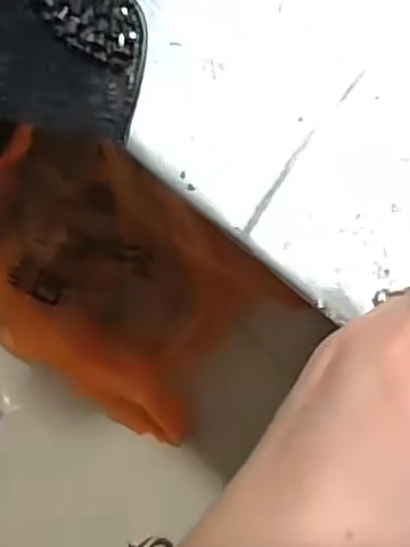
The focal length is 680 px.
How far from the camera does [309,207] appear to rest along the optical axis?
331 mm

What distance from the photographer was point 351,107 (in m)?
0.33

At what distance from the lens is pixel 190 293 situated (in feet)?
3.14

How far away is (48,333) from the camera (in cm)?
103.2

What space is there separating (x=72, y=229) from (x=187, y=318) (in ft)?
0.69

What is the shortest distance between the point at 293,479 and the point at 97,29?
0.808 feet

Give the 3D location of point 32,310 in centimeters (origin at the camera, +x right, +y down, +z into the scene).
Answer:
(-25.7, 5.3, 102.8)

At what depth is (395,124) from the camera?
12.83 inches

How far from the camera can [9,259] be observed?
3.324ft

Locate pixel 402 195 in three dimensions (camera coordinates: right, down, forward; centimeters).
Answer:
(9.6, -3.8, 32.5)

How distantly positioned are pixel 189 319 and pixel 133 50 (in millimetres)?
642

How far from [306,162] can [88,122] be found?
0.11m

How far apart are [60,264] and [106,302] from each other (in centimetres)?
8.7

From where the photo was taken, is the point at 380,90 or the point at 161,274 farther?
the point at 161,274

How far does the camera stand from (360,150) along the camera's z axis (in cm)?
32.7

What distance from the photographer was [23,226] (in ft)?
3.27

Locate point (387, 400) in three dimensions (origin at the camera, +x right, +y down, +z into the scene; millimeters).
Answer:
(45, 31, 168)

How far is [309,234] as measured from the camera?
0.33 metres

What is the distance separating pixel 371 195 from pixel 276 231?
1.96 inches
